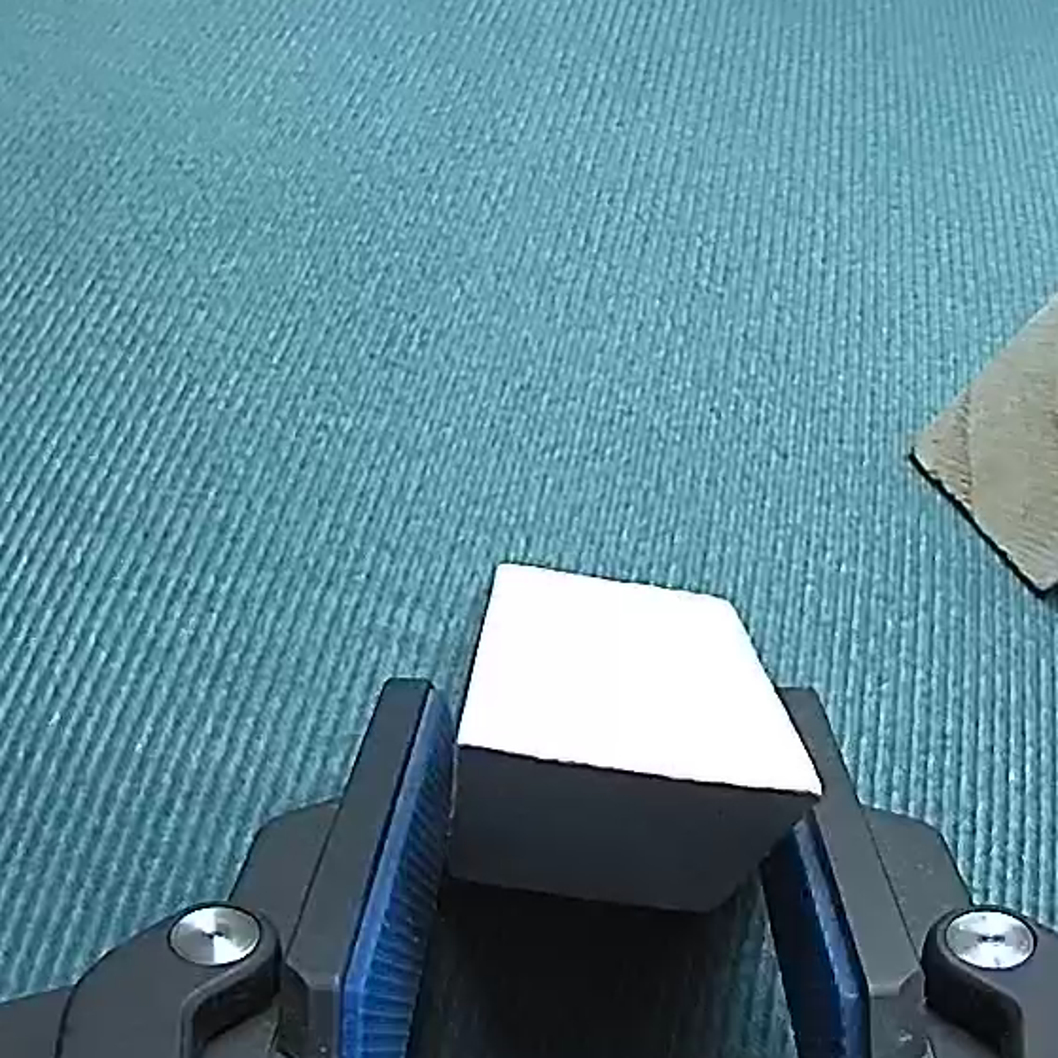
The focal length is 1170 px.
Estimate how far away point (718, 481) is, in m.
0.159
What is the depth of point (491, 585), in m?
0.131
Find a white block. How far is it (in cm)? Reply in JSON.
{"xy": [629, 740], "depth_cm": 9.7}
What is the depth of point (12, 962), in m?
0.105
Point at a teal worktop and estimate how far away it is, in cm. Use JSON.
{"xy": [250, 192], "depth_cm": 18.4}
